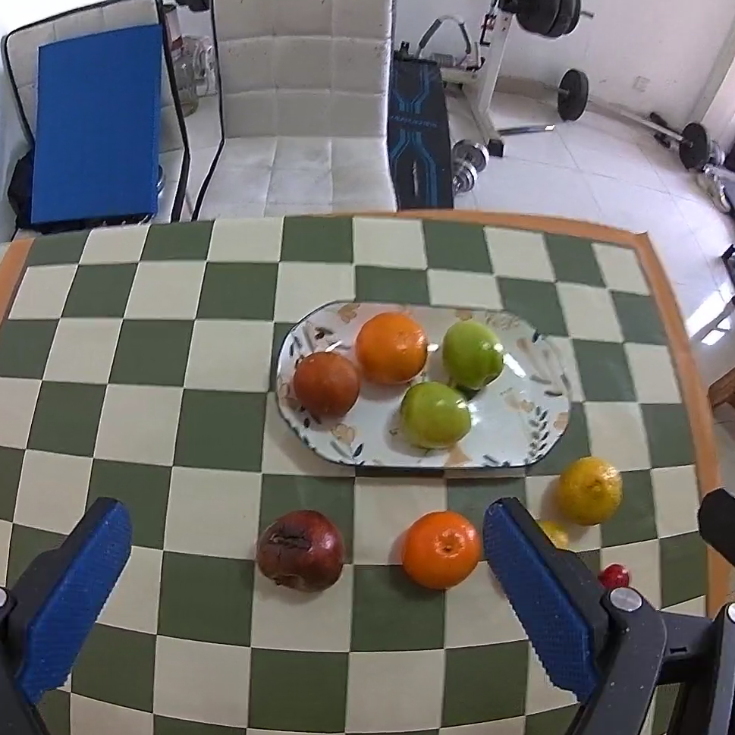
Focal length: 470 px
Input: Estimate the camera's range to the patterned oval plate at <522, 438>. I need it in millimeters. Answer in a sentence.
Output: The distance from the camera to the patterned oval plate at <522, 438> is 390 millimeters.
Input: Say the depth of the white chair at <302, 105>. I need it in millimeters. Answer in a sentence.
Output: The white chair at <302, 105> is at a depth of 973 millimeters.
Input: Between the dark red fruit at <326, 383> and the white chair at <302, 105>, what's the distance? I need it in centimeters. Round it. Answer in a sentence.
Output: The straight-line distance between the dark red fruit at <326, 383> and the white chair at <302, 105> is 88 centimeters.
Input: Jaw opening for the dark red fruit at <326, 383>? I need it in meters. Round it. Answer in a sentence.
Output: The real-world width of the dark red fruit at <326, 383> is close to 0.06 meters.
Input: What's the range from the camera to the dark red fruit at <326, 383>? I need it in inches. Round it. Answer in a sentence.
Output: Looking through the camera, the dark red fruit at <326, 383> is about 14 inches away.
